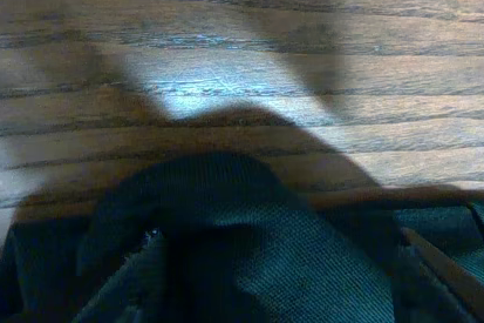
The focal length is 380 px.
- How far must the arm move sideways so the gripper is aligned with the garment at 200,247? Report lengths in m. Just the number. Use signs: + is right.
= -0.018
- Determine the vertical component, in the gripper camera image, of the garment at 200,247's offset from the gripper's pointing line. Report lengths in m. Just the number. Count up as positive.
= -0.004
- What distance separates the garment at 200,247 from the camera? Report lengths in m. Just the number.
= 0.100
